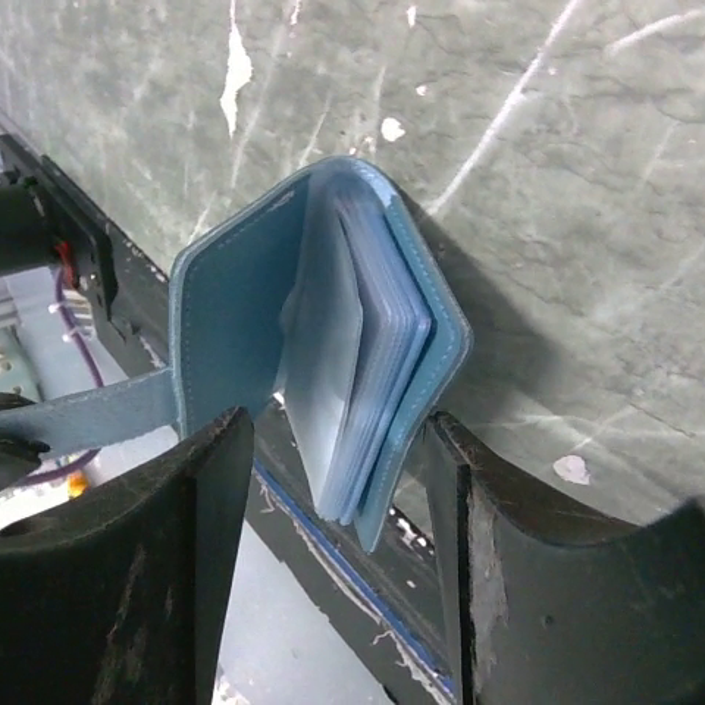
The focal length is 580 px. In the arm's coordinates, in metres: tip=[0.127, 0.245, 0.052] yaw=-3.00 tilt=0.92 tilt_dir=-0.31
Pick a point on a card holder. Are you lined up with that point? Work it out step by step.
Card holder: at (315, 297)
Going straight down, the gripper lands at: (354, 410)
Offset right in the picture ≈ -0.034 m
Offset up in the picture ≈ 0.017 m
Picture right, in the arm's axes = (cos(yaw), sin(yaw)) = (cos(-3.00), sin(-3.00)) = (-0.990, -0.141)
Picture up, in the arm's axes = (-sin(yaw), cos(yaw)) = (0.141, -0.990)
Move = offset right × picture right + offset up × picture up = -0.034 × (-0.990, -0.141) + 0.017 × (0.141, -0.990) = (0.036, -0.012) m
Goal = tip + move = (0.127, 0.245) + (0.036, -0.012) = (0.163, 0.233) m
Length of the move = √(0.036² + (-0.012)²) = 0.038 m
Lined up (within 0.02 m)? 0.038 ≥ 0.02, so no
